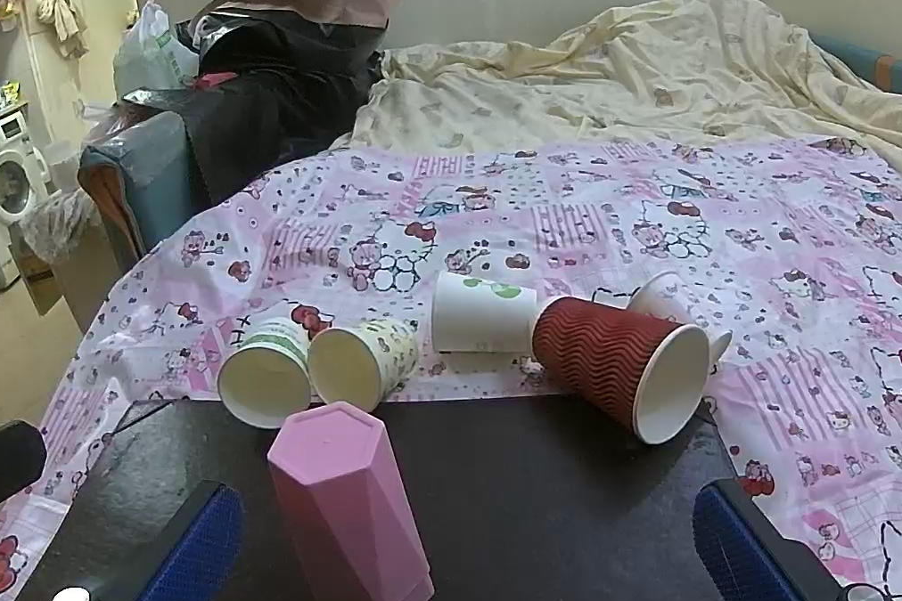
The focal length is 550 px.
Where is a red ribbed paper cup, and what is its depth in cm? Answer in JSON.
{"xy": [640, 369], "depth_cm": 32.9}
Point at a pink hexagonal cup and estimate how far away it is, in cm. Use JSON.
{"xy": [343, 501], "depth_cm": 21.2}
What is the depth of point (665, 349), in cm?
33.0
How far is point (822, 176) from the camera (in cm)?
71.2
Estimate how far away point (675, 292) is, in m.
0.403
